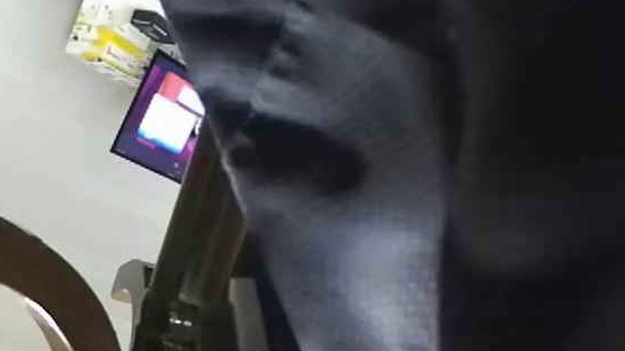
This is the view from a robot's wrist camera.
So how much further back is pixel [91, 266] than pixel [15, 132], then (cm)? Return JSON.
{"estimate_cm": 37}

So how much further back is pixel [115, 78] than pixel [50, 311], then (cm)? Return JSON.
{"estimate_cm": 241}

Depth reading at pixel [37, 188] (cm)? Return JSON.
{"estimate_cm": 256}

